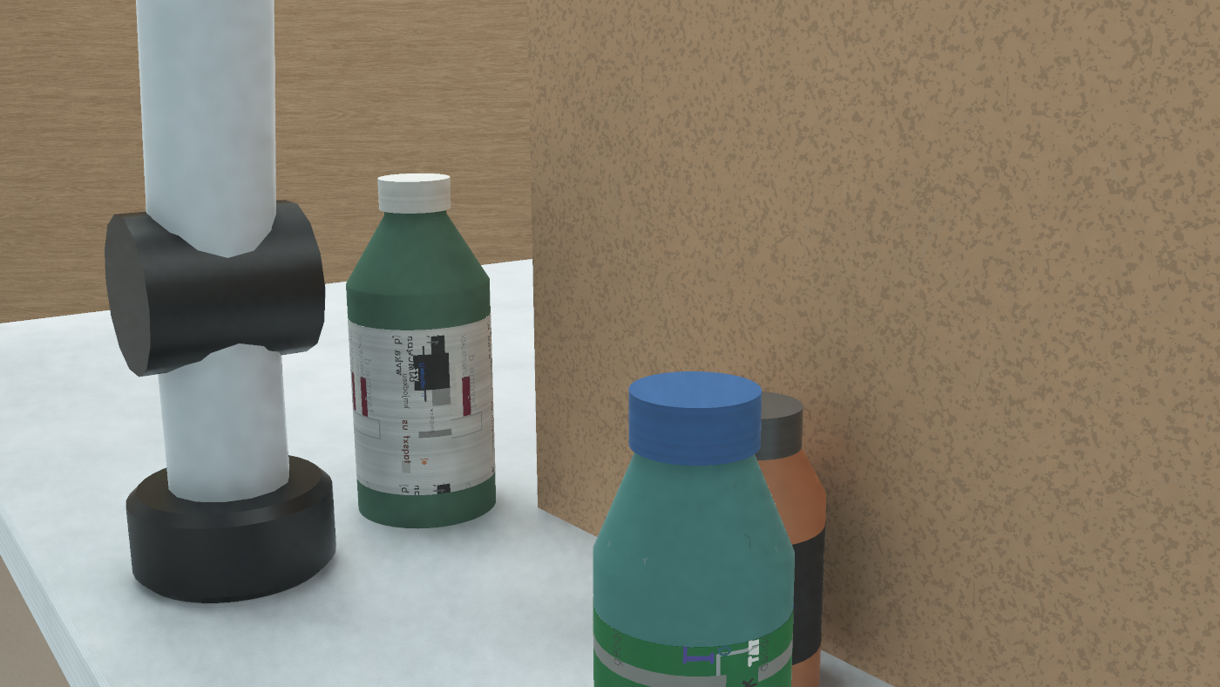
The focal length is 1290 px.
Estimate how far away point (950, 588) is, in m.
0.392
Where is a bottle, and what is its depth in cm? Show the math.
Location: (693, 546)
Endpoints: (601, 529), (784, 529)
Size in pixels = 784 - 601 = 183 px
Physical size ≈ 4.1 cm
Depth = focal length × physical size / size in pixels = 1290 × 4.1 / 183 = 28.9 cm
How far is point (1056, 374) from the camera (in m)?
0.351
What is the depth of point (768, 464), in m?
0.389
